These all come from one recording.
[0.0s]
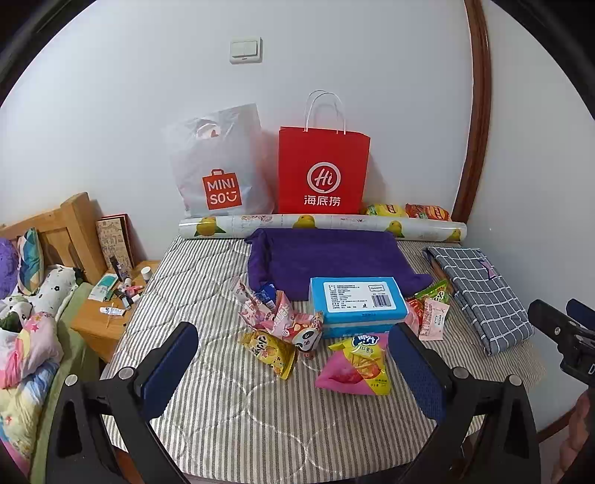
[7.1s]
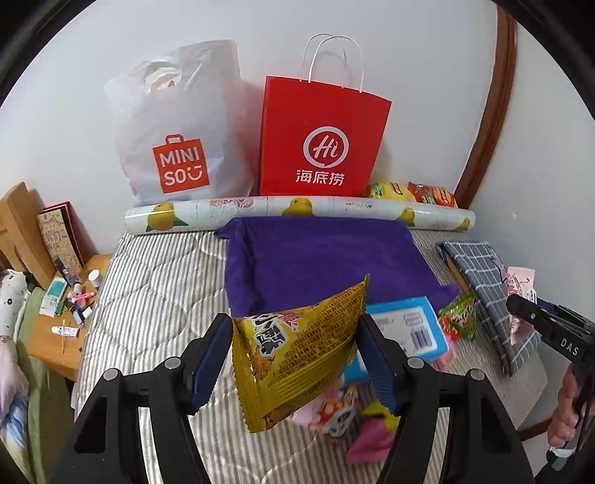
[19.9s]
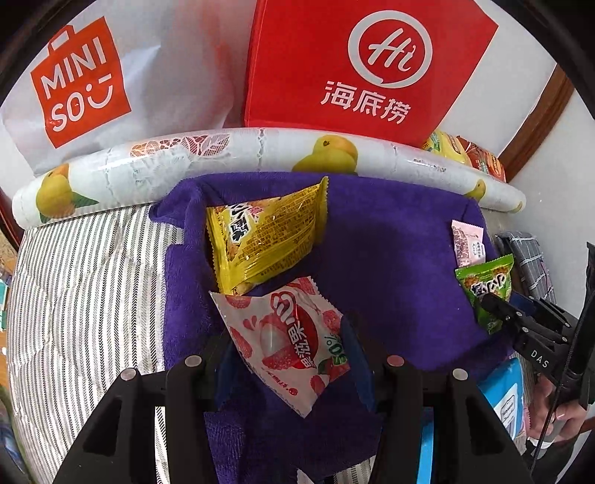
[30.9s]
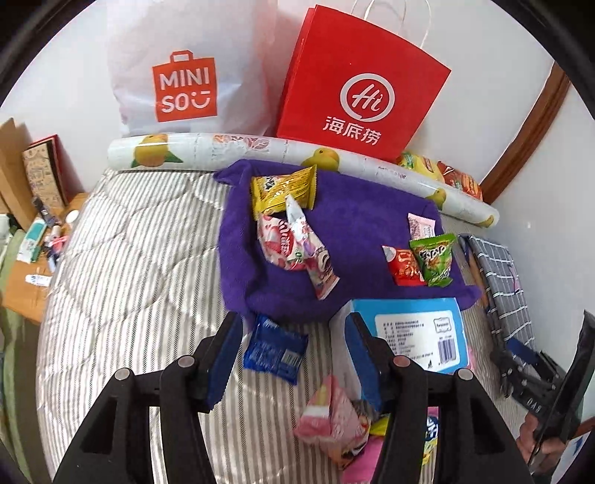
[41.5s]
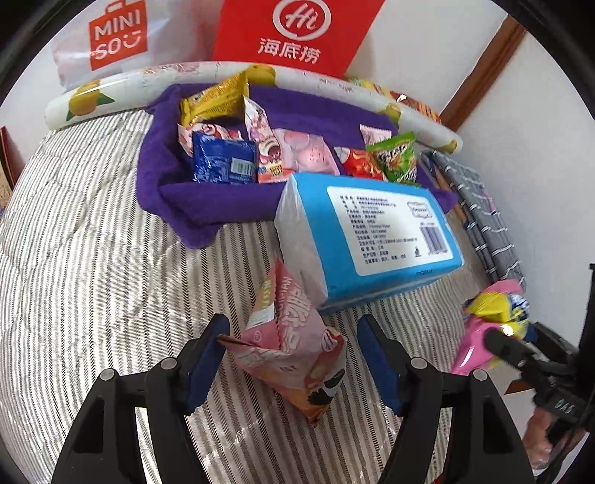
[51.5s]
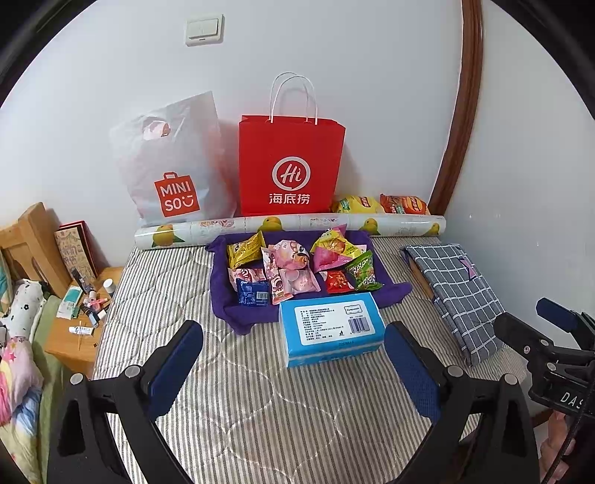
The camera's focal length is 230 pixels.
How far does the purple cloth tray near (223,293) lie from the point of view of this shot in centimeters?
Approximately 37 cm.
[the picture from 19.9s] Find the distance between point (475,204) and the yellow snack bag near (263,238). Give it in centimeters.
Approximately 29 cm.
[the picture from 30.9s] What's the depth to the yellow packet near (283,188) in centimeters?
Approximately 26 cm.
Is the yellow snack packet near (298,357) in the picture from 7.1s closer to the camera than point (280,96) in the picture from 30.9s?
Yep.
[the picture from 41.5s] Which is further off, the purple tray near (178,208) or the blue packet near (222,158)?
The blue packet.
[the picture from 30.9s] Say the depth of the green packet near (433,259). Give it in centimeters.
Approximately 28 cm.
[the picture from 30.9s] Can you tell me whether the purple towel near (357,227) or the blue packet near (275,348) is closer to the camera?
The blue packet.
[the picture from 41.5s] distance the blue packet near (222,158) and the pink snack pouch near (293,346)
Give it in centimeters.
Approximately 15 cm.
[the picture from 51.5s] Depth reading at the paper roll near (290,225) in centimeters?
Approximately 51 cm.
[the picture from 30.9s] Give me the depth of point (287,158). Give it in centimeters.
Approximately 29 cm.
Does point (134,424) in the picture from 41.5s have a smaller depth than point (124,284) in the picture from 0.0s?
Yep.
